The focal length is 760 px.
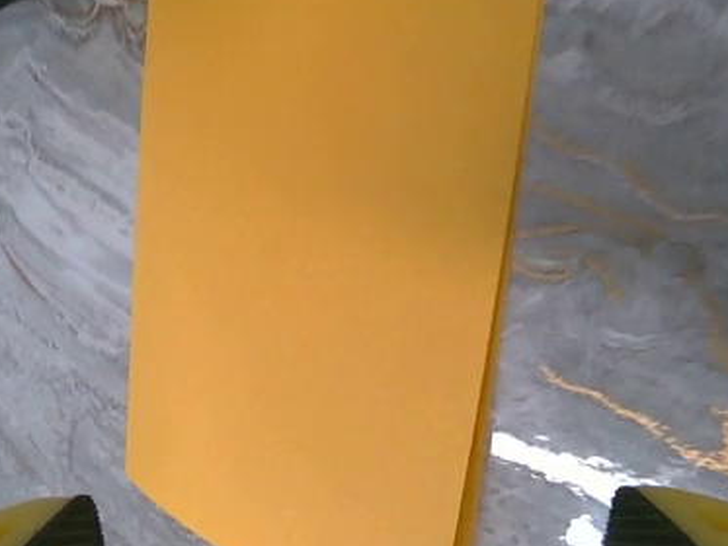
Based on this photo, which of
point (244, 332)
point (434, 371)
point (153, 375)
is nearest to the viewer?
point (434, 371)

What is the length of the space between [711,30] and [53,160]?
0.541 ft

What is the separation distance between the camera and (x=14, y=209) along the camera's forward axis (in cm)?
21.9

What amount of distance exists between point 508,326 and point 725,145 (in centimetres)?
4.6

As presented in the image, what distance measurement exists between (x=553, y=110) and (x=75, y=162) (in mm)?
131

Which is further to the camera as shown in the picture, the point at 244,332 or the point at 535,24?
the point at 244,332

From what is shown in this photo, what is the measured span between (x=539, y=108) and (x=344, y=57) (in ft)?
0.13

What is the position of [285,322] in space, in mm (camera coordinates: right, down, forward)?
(-17, 11, 165)

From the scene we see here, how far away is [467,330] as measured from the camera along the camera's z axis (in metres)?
0.14

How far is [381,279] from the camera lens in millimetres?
149

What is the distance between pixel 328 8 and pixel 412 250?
0.163 feet

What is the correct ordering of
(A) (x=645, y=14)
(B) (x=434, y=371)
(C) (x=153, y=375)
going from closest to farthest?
(A) (x=645, y=14) < (B) (x=434, y=371) < (C) (x=153, y=375)

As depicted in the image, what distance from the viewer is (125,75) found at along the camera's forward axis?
0.18 metres

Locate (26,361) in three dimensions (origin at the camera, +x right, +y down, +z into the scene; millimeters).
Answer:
(-102, 27, 228)

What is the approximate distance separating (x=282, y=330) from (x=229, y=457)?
0.04 meters

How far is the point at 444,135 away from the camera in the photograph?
0.14m

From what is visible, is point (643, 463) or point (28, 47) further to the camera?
point (28, 47)

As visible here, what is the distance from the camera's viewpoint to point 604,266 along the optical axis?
0.12 m

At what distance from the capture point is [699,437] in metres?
0.12

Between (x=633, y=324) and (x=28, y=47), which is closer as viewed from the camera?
(x=633, y=324)

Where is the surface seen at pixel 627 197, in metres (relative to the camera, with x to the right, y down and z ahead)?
(0.041, -0.012, 0.120)

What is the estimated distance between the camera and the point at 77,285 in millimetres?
207

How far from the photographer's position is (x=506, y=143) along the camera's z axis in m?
0.13
